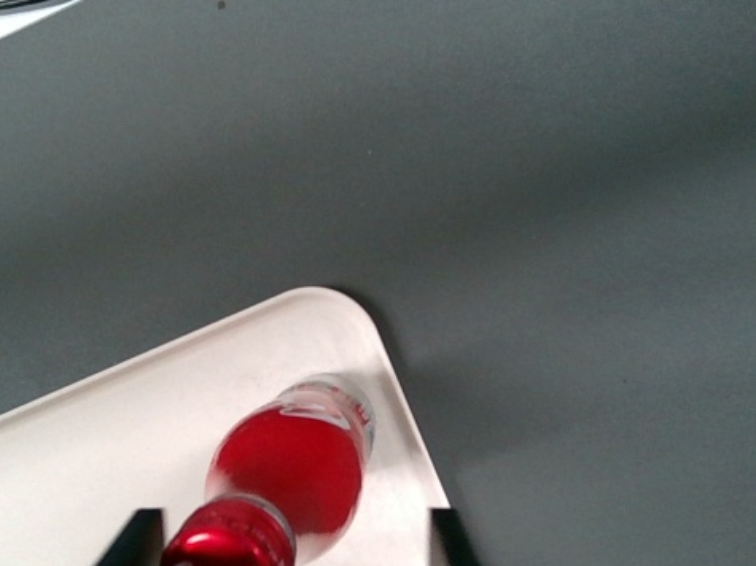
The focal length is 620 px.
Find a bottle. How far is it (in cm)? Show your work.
Position in the image: (285, 469)
Opposite edges: (207, 474), (336, 541)
Size in pixels = sqrt((336 - 207)^2 + (541 - 474)^2) = 145 px
True size: about 4.4 cm
Distance from the camera = focal length * true size / size in pixels = 620 * 4.4 / 145 = 18.8 cm
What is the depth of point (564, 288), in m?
0.303
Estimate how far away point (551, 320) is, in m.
0.303
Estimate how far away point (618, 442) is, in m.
0.301
